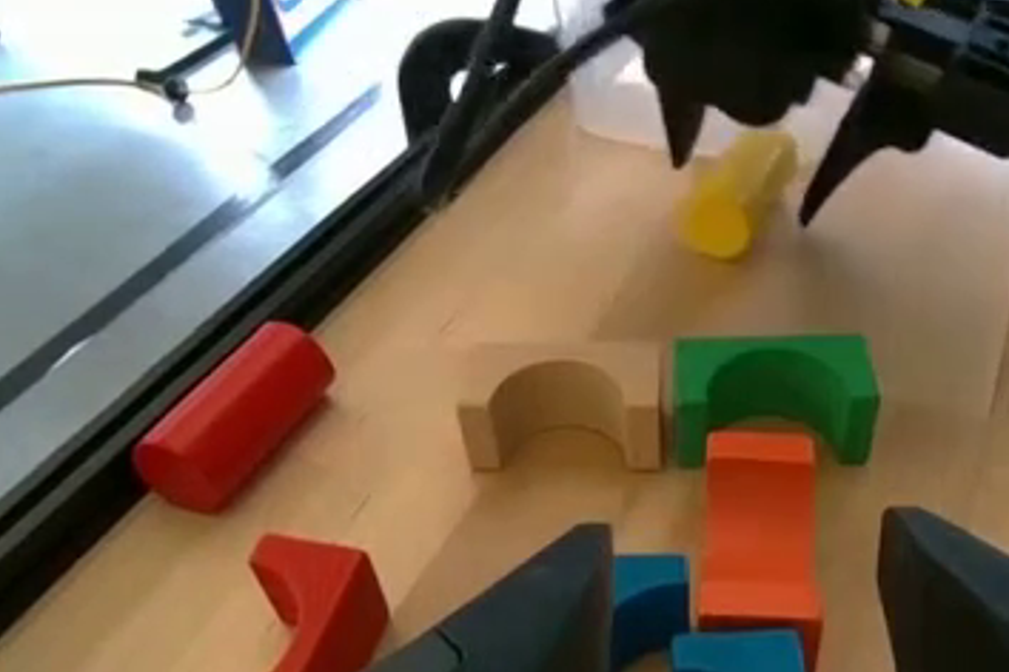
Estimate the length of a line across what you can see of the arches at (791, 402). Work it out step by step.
Physical size ≈ 6.2 cm
Opposite edges: (668, 402), (879, 402)
Size in pixels = 879 - 668 = 211 px
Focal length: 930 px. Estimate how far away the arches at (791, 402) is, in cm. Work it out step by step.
Distance = focal length · physical size / size in pixels = 930 · 6.2 / 211 = 27.3 cm
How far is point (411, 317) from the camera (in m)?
0.352
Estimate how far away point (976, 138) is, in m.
0.296
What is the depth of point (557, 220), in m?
0.396
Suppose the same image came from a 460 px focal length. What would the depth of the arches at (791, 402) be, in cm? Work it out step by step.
Distance = focal length · physical size / size in pixels = 460 · 6.2 / 211 = 13.5 cm
